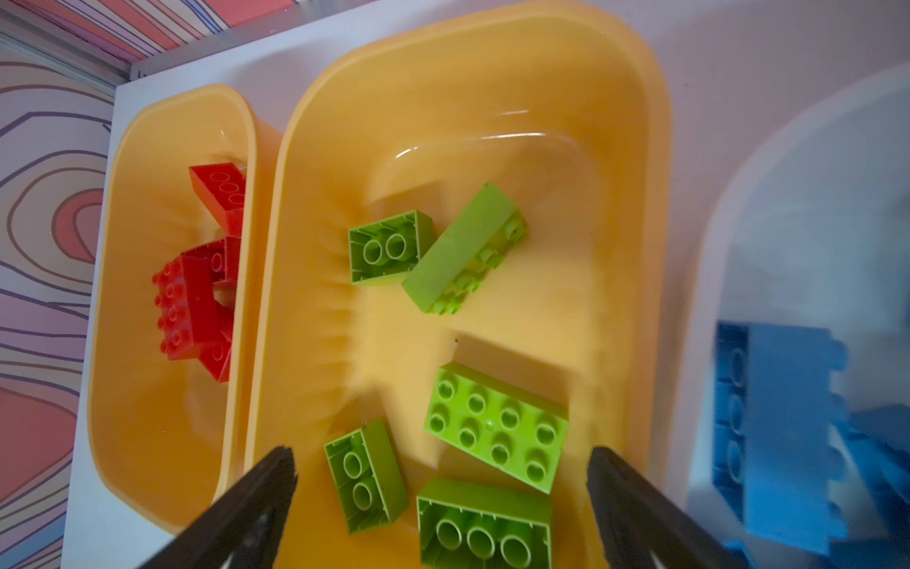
[request] Scanning the photo from top to bottom, which of the red lego located at (219,182) or the small lime green brick located at (368,479) would you reach first?
A. the red lego
B. the small lime green brick
[reply] A.
[request] Is the red lego located at (219,182) farther from the left or right edge of the photo?
A. left
B. right
[reply] B.
[request] I want to add a text label beside the red lego located at (219,182) on its side away from the gripper. Should it go to the right or left of the red lego located at (219,182)?
A. left
B. right
[reply] A.
